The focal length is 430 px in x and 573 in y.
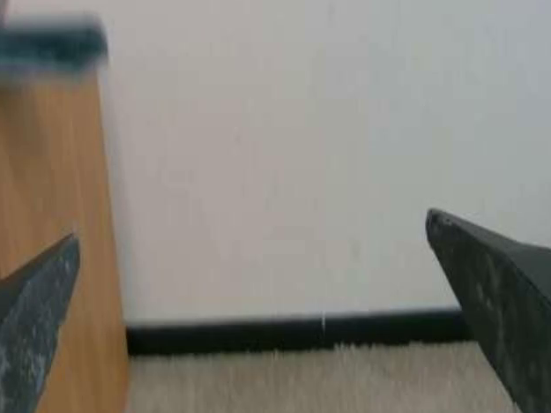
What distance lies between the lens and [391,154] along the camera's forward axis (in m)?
0.745

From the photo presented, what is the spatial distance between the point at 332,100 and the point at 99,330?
1.428 feet

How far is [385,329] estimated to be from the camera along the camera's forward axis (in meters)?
0.858

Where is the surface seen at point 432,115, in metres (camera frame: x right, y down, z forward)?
(0.252, -0.112, 0.733)

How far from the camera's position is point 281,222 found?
75.6 centimetres

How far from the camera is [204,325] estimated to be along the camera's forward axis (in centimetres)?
79.7

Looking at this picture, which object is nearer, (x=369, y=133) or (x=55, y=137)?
(x=55, y=137)

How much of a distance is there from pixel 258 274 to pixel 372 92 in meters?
0.303

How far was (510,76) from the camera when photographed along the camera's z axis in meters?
0.730

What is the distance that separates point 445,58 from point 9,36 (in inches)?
24.35

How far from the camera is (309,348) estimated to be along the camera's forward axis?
83.6 centimetres

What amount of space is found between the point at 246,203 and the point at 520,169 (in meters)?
0.472

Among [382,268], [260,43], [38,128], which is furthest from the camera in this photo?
[382,268]

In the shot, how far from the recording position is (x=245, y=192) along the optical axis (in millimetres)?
727

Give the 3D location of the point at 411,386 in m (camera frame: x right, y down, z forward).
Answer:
(0.229, 0.230, 0.774)

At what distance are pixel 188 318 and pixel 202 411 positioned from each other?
14.2 cm

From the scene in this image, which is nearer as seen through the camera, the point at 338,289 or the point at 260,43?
the point at 260,43

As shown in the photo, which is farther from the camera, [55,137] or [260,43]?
[260,43]

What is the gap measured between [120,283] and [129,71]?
285 mm

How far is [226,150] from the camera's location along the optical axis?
0.696m

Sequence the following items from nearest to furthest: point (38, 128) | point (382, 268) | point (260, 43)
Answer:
point (38, 128) → point (260, 43) → point (382, 268)

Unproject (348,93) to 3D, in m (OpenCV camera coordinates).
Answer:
(0.114, -0.134, 0.698)

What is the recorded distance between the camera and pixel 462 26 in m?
0.691
